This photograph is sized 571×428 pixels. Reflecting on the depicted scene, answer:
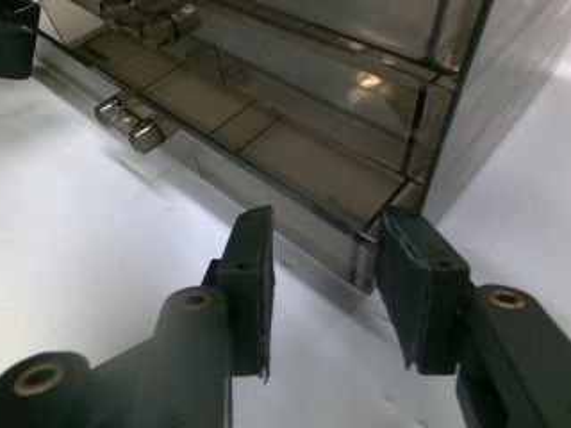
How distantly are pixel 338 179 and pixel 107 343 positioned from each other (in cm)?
9.6

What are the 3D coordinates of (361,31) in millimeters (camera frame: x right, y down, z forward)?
(16, -39, 83)

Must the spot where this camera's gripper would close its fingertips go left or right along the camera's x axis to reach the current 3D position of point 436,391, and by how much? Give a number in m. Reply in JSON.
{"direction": "right", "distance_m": 0.031}

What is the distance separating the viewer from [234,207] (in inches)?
5.79

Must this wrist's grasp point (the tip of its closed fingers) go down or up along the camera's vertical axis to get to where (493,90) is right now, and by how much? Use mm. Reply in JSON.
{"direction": "up", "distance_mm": 38}

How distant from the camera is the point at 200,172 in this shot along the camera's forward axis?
0.16 meters

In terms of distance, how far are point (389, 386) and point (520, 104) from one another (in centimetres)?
11.6

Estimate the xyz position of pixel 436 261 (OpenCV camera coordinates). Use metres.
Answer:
(0.027, 0.009, 0.069)

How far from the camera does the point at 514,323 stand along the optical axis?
60 mm

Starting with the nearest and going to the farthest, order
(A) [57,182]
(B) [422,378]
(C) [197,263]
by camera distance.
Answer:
(B) [422,378] → (C) [197,263] → (A) [57,182]

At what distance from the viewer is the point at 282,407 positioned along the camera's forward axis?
10.8 cm

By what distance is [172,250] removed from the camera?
0.14 meters

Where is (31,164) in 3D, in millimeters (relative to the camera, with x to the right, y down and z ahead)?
(-115, -22, 177)

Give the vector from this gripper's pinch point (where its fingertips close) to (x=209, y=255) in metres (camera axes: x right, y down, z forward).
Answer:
(-0.038, 0.009, 0.027)

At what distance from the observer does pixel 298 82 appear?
101mm

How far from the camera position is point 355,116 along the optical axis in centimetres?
10.1

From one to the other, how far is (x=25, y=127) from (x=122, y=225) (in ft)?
0.30

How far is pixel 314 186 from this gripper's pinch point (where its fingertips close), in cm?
3.5

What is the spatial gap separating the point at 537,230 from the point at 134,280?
0.466ft

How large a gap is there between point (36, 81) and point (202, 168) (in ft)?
0.45

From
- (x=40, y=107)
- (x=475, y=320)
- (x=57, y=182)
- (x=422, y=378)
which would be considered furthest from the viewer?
(x=40, y=107)

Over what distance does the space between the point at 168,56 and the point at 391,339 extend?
0.18 metres

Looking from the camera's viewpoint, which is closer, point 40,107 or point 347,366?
point 347,366

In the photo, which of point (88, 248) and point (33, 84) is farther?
point (33, 84)

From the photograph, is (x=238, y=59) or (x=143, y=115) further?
(x=143, y=115)

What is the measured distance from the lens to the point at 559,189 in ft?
0.47

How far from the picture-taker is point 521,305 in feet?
0.21
